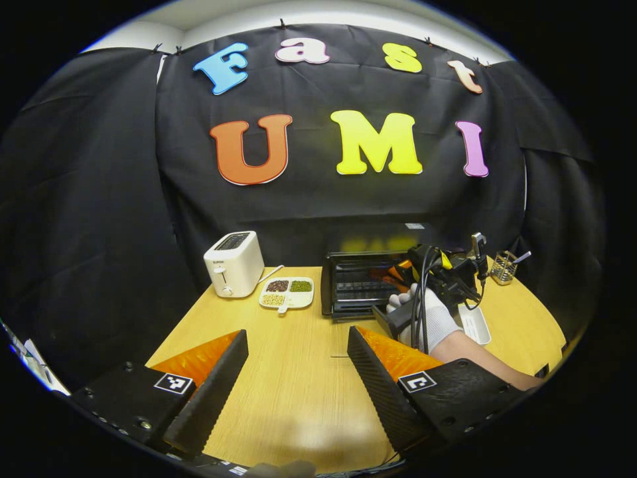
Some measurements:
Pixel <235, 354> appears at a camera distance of 0.109 m.
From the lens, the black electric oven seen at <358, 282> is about 0.536 m away.
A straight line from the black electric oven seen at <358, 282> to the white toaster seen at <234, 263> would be 0.323 m long.
